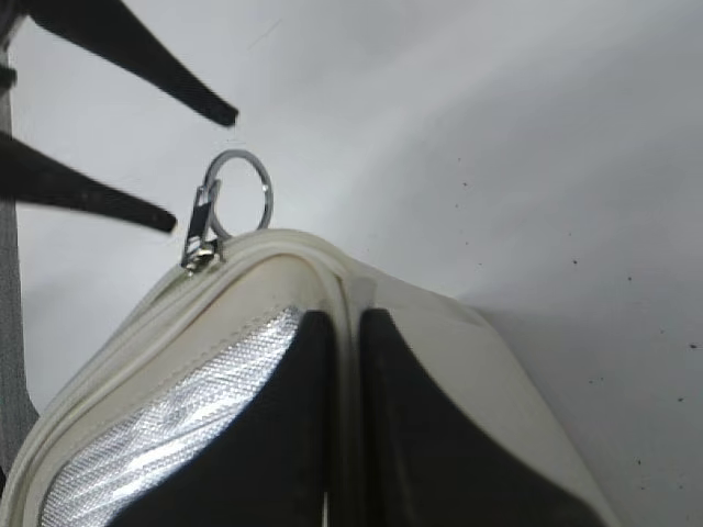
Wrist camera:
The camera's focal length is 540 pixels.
From where the picture was taken, the surface at <322, 58> is about 33.6 centimeters away.
The distance from the camera to the surface at <116, 387> comes out to 13.1 centimeters.
Behind the surface at <460, 198>, at a greater camera distance, sits the surface at <259, 195>, by 6.8 centimeters.
The distance from the camera to the surface at <156, 119> exceeds that to the surface at <107, 493> by 27.6 centimeters.
